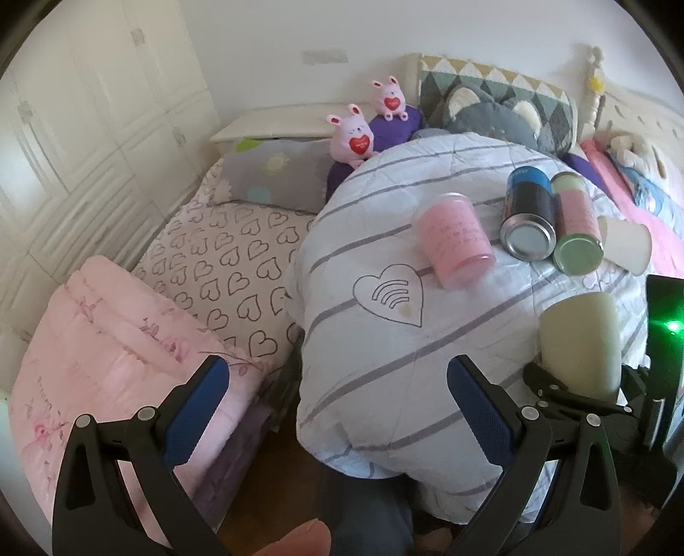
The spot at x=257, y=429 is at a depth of 538 millimetres.
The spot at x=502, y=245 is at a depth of 247 millimetres.
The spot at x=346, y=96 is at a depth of 1156 millimetres.
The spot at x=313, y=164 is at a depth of 907 millimetres.
